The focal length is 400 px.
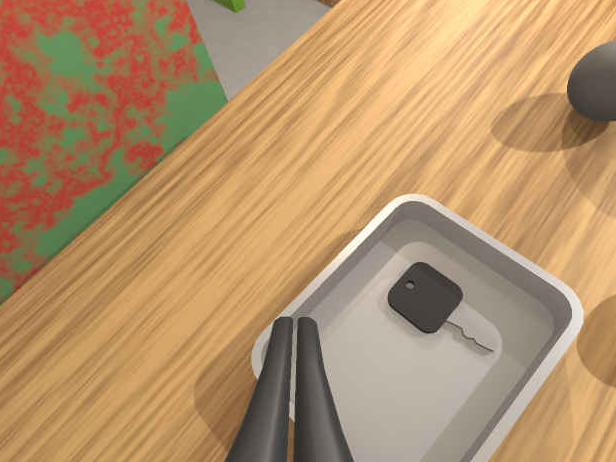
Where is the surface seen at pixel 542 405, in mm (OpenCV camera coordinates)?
(93, 69, 159)

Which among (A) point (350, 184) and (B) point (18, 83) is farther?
(B) point (18, 83)

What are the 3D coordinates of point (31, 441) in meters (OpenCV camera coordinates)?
(-0.125, 0.095, 0.180)

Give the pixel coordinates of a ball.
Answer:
(601, 83)

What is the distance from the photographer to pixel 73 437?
179 millimetres

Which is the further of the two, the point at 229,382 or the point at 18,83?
the point at 18,83

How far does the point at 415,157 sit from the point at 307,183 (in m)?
0.06

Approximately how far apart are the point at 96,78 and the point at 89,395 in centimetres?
46.2

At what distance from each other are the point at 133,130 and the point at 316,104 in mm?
440

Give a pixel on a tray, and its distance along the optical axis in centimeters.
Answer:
[442,372], 16.7 centimeters

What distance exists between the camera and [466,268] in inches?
7.36

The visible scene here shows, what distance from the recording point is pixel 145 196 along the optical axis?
239 mm

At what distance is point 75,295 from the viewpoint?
0.700ft

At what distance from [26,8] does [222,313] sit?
0.44 m

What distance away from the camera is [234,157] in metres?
0.24

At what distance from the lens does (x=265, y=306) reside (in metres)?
0.20

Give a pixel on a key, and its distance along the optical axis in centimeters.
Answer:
[434,304], 17.7 centimeters

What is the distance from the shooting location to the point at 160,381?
18.5 cm

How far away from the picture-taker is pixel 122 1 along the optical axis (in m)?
0.48

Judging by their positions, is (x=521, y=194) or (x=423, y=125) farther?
(x=423, y=125)
